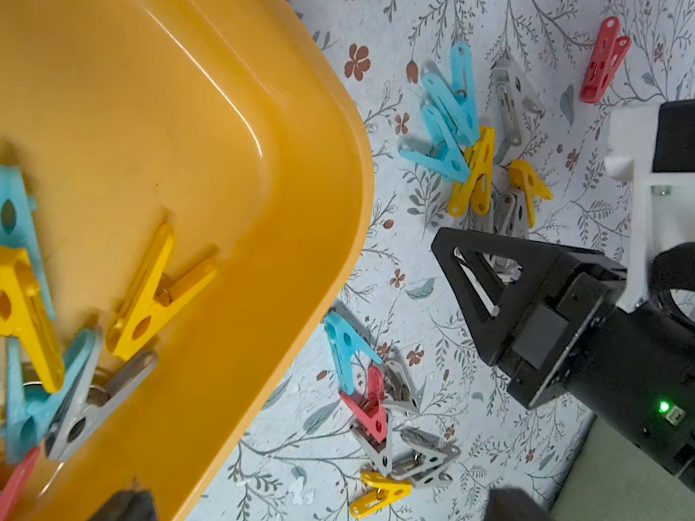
Prompt: Which side, left or right, should the arm veer to deliberately nudge the yellow peg at pixel [12, 310]?
Response: left

Prompt: With the camera's rightward direction counted as positive, is the sideways correction the gripper needs to line up with the teal clothespin at pixel [7, 203] positive or negative?
Response: negative

